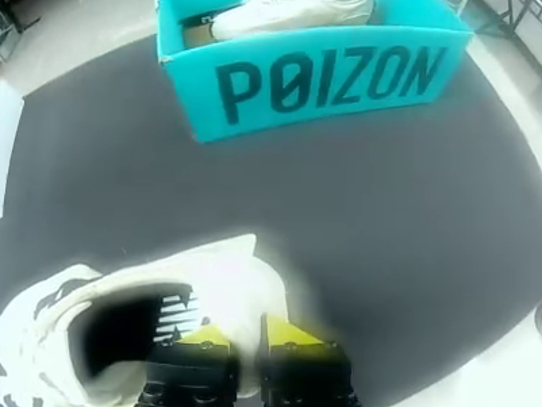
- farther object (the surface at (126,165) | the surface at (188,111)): surface at (126,165)
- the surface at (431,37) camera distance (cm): 26.8
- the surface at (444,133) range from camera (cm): 39.0
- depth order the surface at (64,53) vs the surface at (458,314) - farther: surface at (64,53)
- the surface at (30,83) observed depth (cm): 151.0
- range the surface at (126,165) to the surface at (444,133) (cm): 49.1
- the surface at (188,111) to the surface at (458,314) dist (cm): 42.9
